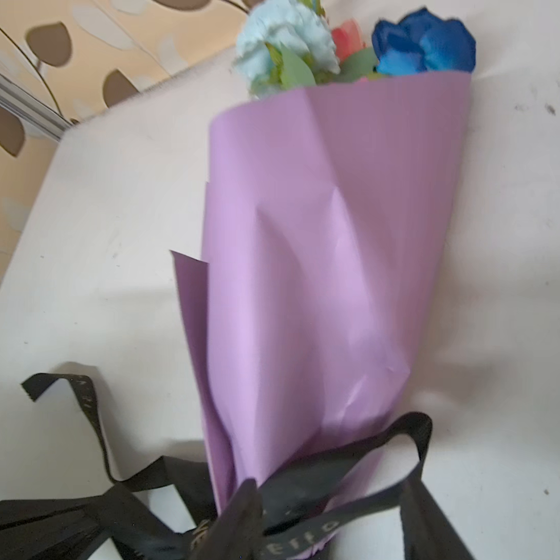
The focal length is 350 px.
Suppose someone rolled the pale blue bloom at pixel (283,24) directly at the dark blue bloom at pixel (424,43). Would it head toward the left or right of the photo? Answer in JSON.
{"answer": "right"}

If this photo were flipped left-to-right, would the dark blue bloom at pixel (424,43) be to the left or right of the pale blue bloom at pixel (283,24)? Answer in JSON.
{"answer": "left"}

